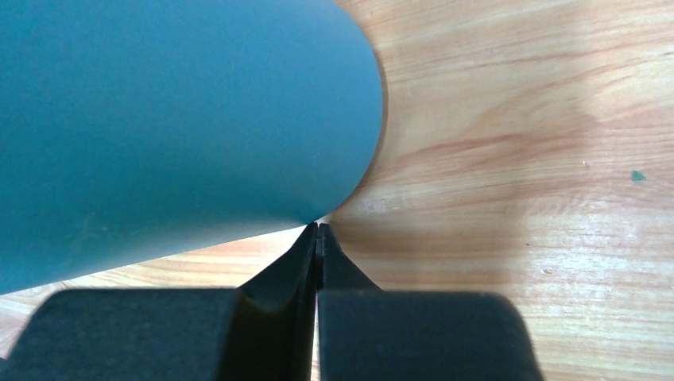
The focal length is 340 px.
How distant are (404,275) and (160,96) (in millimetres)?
108

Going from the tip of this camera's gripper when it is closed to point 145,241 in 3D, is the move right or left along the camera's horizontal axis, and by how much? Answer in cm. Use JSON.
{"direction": "left", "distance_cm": 4.1}

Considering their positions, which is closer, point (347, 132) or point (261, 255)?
point (347, 132)

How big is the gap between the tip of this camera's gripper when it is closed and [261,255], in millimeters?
40

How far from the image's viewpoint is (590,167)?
106mm

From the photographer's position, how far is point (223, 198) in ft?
0.289

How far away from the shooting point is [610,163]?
103mm

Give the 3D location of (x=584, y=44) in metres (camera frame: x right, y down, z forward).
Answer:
(0.077, -0.044, 0.104)

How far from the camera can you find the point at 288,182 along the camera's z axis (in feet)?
0.337

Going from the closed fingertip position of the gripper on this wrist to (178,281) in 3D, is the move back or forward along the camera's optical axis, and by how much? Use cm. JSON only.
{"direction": "forward", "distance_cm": 5.3}

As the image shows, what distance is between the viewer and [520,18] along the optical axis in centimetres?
11.2

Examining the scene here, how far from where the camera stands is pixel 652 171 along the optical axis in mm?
99

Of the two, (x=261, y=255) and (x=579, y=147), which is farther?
(x=261, y=255)

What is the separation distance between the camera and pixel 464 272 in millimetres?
125

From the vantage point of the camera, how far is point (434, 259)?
13.0cm

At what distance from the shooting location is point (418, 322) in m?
0.032

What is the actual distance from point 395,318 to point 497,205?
10.1 cm

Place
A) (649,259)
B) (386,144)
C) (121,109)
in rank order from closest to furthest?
(121,109)
(649,259)
(386,144)

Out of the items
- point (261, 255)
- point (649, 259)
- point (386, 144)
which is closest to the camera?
point (649, 259)

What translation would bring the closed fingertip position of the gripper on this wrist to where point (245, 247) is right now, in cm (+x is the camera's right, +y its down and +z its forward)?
(-3.9, 1.1, 2.6)

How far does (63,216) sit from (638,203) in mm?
146

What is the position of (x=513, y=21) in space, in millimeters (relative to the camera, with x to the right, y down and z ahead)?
(60, -56, 113)

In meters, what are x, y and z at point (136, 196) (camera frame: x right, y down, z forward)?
(-0.041, 0.002, 0.071)

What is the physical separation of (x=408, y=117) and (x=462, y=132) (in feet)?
0.069

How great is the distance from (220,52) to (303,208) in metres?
0.063

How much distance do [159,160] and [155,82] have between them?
0.052 feet

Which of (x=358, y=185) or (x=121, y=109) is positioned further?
(x=358, y=185)
